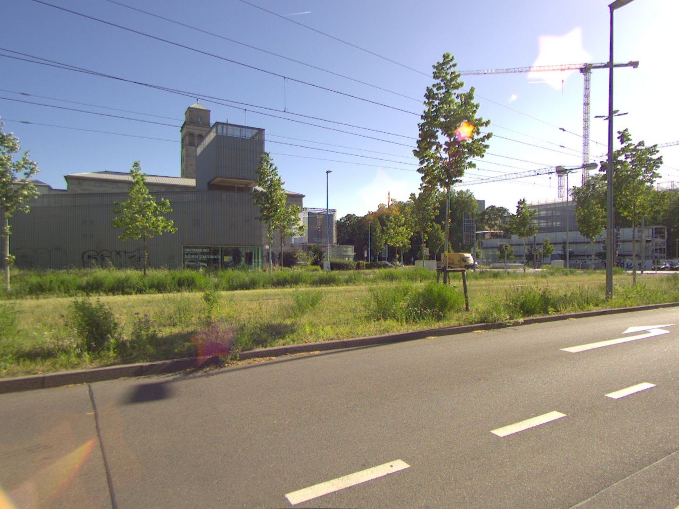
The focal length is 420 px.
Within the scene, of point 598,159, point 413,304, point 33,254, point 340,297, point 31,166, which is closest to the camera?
point 413,304

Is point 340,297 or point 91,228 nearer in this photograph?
point 340,297

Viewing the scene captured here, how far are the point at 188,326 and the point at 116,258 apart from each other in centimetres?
3031

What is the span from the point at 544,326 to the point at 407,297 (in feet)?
9.41

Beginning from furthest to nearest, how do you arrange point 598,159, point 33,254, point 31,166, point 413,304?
point 33,254 → point 598,159 → point 31,166 → point 413,304

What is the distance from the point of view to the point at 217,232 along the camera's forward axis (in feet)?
123

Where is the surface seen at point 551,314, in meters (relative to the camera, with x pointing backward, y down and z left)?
(-9.83, 1.34, -4.84)

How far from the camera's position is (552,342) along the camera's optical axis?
7102 millimetres

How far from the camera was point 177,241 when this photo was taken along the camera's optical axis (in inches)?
1407

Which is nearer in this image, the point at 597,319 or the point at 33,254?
the point at 597,319

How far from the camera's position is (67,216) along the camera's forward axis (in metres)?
31.6

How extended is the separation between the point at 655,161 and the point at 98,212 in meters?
35.2

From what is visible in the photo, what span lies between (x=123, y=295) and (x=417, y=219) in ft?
57.8

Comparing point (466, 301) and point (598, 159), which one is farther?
point (598, 159)

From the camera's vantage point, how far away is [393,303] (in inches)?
365

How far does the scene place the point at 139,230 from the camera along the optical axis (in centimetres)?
3418

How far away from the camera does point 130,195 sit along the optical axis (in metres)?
33.8

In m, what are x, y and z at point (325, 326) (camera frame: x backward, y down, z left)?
(-7.07, 1.18, 0.25)

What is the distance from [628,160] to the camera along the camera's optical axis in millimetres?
16602

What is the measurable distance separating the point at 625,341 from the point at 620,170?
10.2 metres

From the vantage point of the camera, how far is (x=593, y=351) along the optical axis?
6.59 m

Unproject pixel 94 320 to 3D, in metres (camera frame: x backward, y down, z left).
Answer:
(-5.62, 0.88, 3.40)

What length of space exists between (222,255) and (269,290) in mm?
25418
